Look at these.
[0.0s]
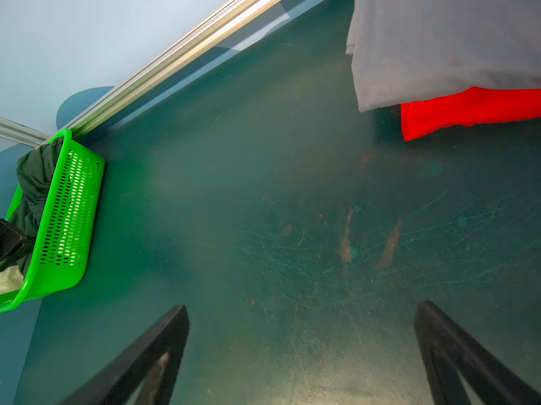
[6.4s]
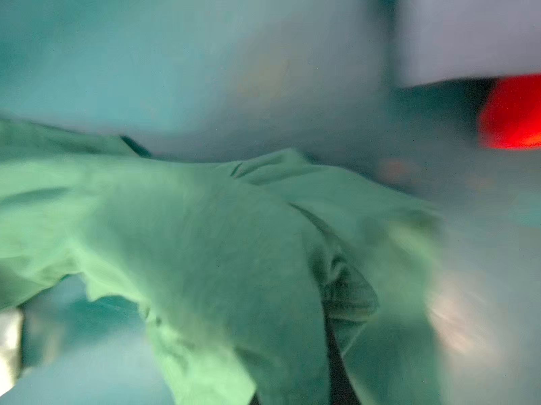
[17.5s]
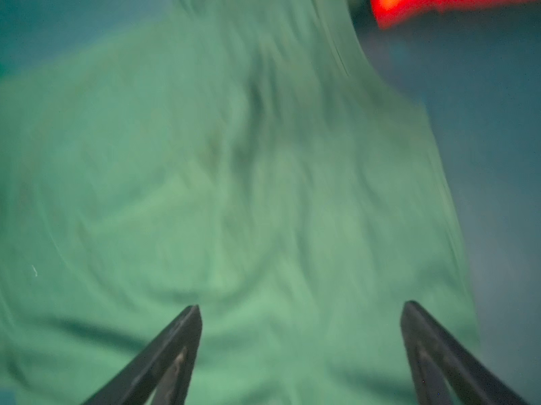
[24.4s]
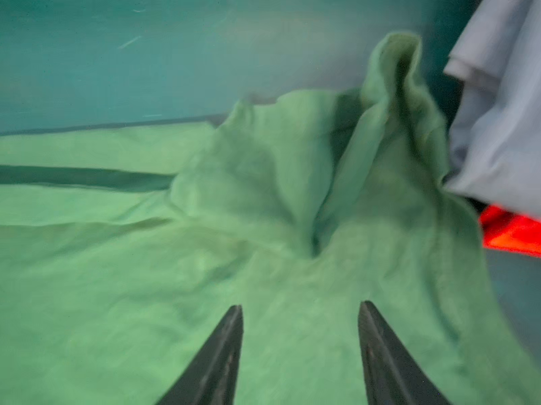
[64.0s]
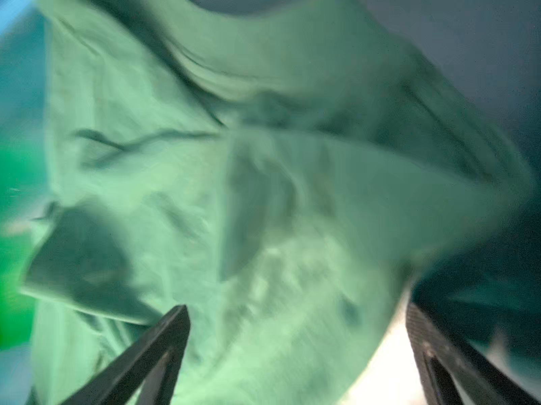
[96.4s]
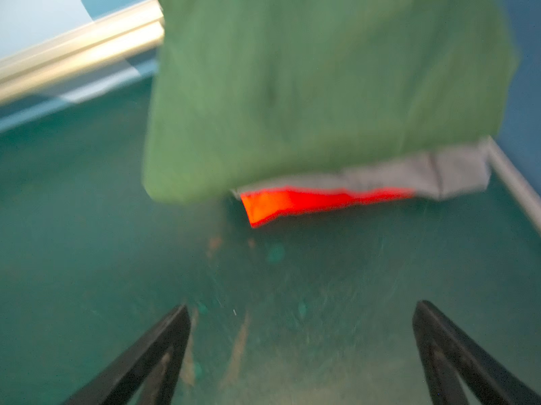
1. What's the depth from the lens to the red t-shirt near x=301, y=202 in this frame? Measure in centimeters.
21.0 cm from the camera.
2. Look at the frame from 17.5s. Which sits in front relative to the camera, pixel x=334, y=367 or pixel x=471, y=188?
It's pixel x=471, y=188.
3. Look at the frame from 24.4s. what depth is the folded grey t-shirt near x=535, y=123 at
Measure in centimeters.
9.3 cm.
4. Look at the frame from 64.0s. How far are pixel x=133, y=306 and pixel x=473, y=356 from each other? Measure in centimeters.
Straight line: 19.4 cm.
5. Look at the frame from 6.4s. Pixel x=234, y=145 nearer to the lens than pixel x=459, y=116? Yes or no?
No.
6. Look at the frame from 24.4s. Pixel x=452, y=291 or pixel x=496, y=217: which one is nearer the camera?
Pixel x=496, y=217 is closest.
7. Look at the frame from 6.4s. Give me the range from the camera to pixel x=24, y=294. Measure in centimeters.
It's about 26.0 cm away.
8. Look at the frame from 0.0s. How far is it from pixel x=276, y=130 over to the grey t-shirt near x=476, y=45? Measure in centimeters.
Around 24.2 cm.
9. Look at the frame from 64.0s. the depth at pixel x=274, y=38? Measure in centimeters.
About 9.7 cm.
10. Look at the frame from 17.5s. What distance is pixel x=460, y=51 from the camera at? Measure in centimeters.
20.0 cm or so.
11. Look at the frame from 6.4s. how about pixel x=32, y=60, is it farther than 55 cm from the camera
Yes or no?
No.
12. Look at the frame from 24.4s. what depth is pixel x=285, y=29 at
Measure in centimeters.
19.6 cm, roughly.
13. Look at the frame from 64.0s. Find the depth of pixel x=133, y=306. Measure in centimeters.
Maybe 17.6 cm.
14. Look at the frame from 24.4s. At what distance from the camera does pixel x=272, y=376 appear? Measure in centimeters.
Close to 18.0 cm.
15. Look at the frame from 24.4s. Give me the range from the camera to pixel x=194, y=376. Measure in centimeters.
I'd say 6.5 cm.
